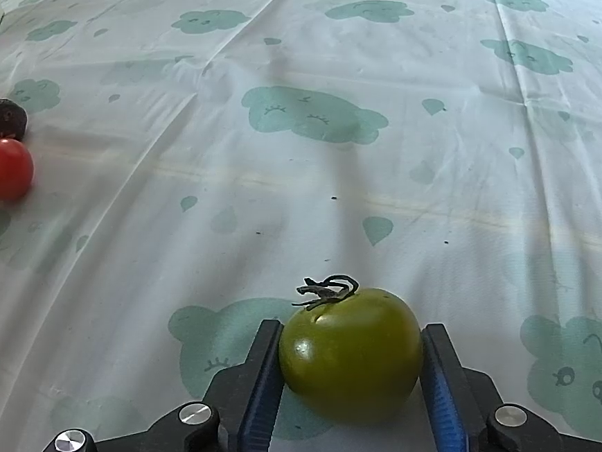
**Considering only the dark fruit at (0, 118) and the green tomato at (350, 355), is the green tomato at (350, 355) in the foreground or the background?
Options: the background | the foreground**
the foreground

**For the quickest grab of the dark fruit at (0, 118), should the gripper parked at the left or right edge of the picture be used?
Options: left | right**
left

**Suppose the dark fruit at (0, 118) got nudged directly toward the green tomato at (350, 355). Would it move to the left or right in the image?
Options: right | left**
right

